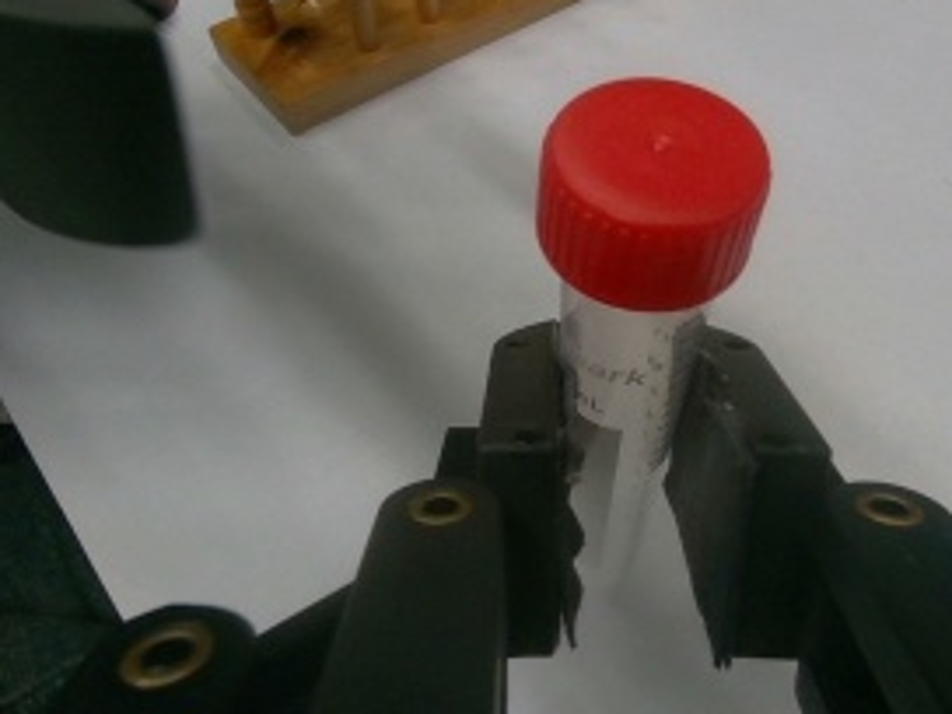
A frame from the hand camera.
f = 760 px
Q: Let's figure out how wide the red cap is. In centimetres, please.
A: 2.0 cm
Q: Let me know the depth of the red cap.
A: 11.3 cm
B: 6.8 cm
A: B
